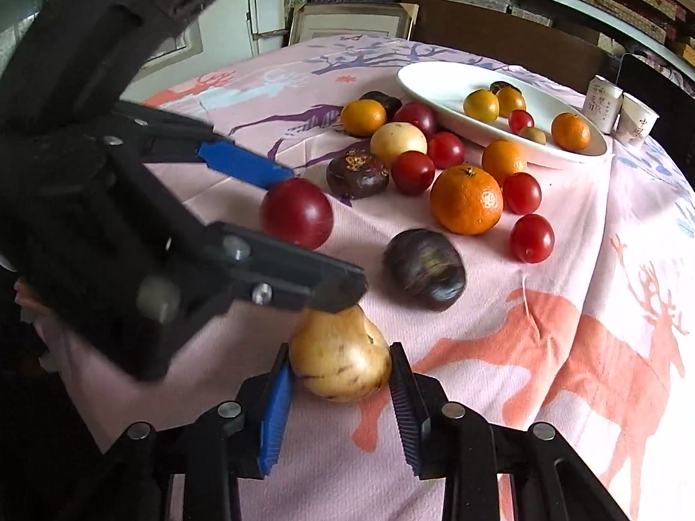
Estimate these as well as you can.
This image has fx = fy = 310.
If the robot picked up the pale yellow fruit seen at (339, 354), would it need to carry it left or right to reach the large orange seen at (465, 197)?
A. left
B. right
B. right
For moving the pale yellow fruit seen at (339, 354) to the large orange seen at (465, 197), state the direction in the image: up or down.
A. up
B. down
A. up
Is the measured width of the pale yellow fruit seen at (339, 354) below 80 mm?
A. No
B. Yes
B. Yes
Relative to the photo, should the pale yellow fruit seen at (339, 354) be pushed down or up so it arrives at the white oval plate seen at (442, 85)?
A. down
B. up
B. up
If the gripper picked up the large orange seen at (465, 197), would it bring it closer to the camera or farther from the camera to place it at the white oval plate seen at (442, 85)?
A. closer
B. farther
B. farther
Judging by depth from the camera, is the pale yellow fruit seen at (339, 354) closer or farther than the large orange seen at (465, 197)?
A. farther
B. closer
B. closer
